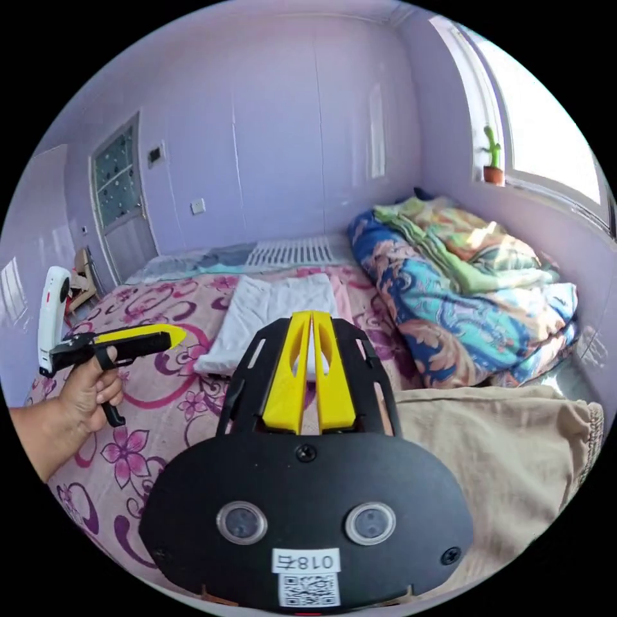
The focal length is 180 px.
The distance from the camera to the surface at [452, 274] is 20 in.
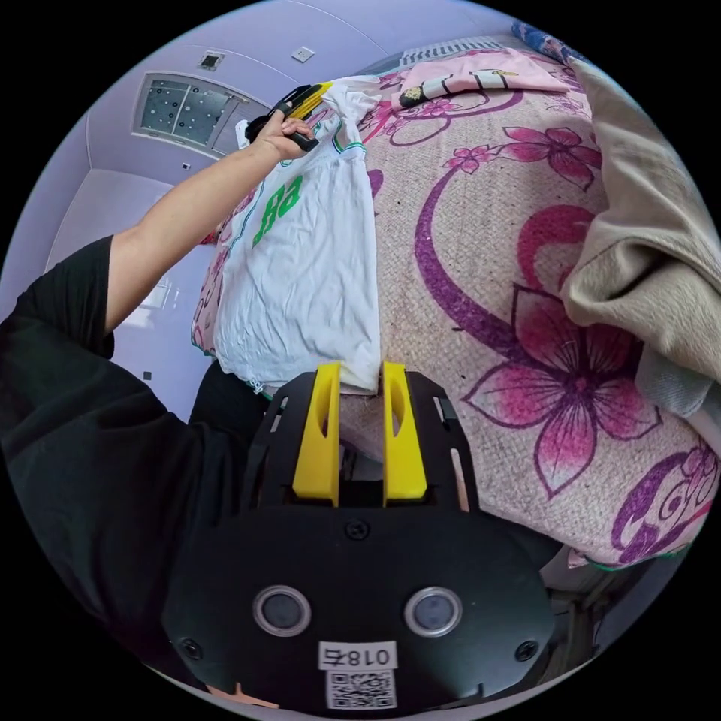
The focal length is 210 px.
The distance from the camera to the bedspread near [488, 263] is 5 in.
